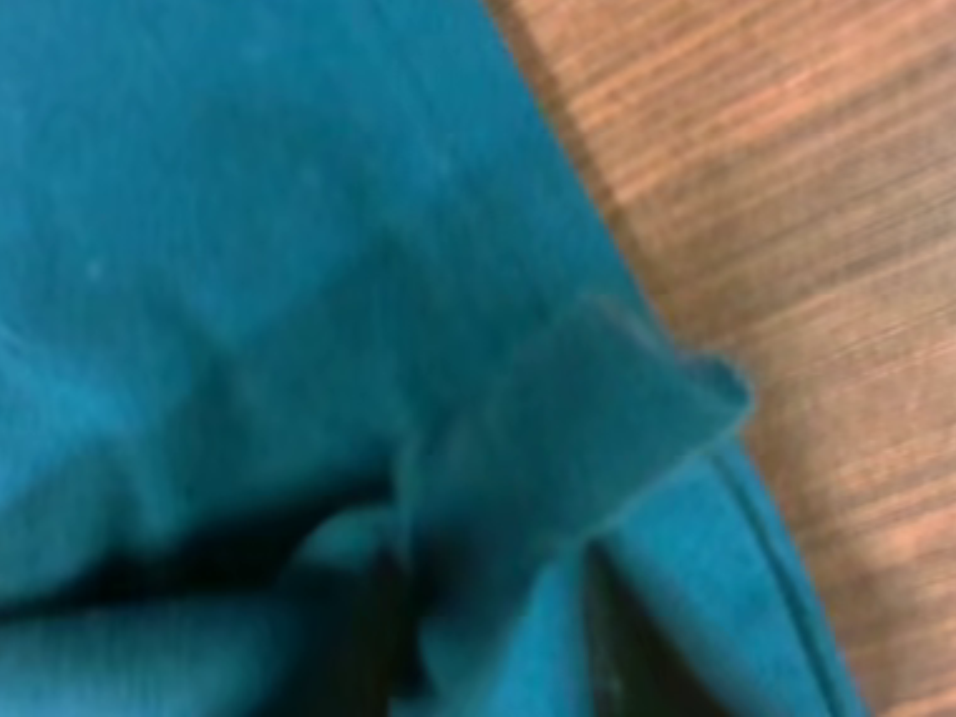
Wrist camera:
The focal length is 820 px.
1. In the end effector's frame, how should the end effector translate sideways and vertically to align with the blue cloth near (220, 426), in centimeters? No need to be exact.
You'd move 6 centimeters left and 4 centimeters down.
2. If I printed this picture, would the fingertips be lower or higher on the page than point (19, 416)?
The fingertips are lower in the picture.
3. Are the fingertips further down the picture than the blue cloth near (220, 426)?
Yes.
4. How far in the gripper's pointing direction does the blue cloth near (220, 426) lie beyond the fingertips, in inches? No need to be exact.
Around 3 inches to go.
